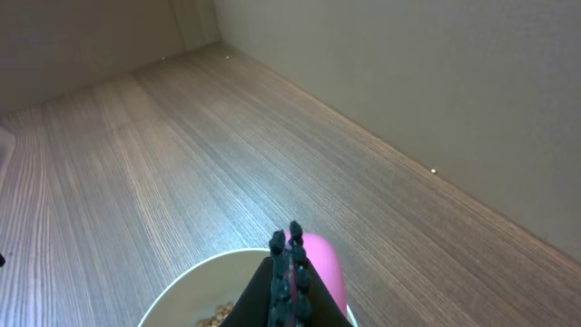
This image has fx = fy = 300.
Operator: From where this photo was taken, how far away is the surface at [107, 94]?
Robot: around 70 centimetres
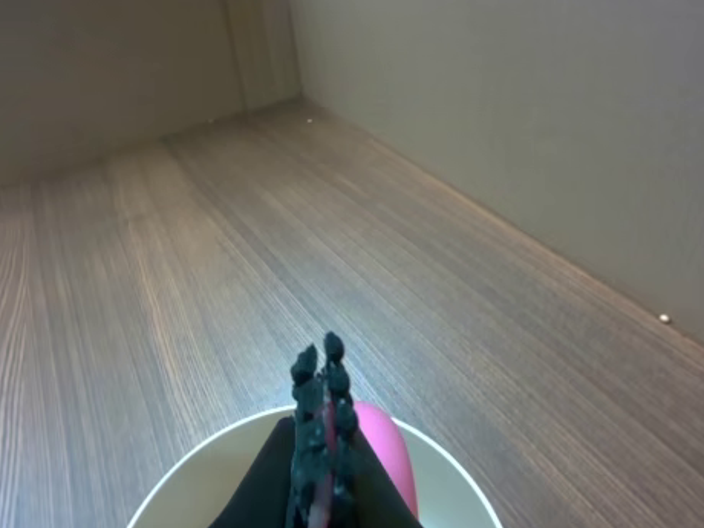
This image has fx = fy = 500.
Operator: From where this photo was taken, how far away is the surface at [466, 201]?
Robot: around 58 centimetres
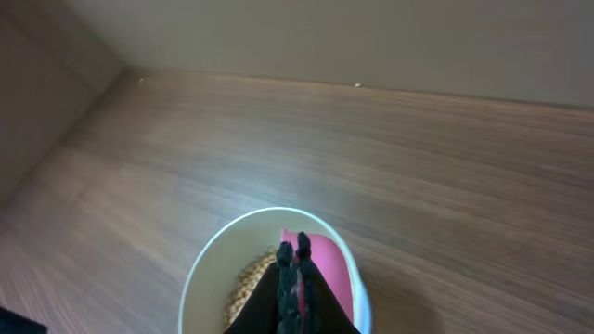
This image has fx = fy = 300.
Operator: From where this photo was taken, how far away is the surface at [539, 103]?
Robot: around 36 centimetres
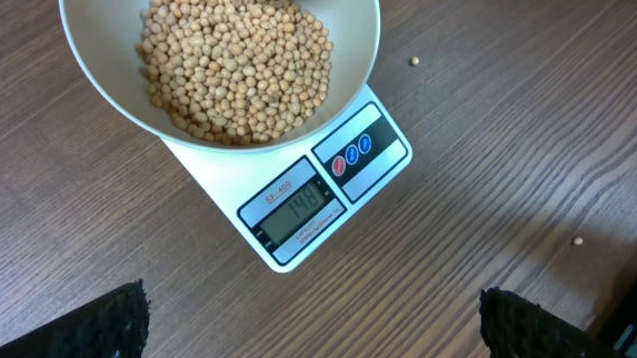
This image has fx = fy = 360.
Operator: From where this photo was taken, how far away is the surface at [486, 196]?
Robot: around 33 centimetres
